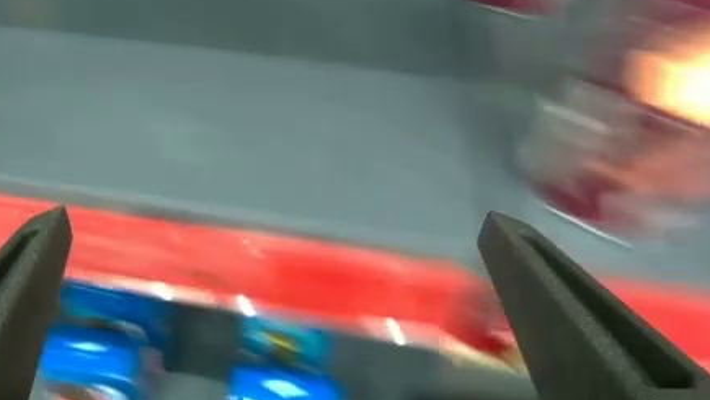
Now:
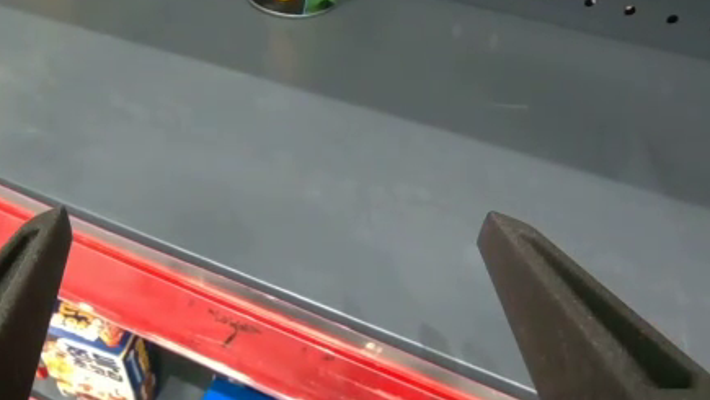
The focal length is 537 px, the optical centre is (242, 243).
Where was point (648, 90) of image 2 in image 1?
out of view
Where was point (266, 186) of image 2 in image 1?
out of view
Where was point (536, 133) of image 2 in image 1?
[242, 33]
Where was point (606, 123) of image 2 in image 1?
[304, 18]
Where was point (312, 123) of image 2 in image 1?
[42, 54]
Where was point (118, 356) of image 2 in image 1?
out of view
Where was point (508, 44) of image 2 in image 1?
out of view
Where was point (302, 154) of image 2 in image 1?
[31, 79]
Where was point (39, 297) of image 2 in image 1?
on the gripper
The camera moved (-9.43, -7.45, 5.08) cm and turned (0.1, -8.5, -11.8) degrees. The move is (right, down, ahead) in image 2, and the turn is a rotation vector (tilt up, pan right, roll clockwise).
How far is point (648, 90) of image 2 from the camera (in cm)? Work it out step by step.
Match in image 1: out of view, so can't triangulate
Depth ≈ 37.1 cm
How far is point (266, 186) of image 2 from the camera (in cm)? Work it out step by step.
Match in image 1: out of view, so can't triangulate
Depth ≈ 29.1 cm
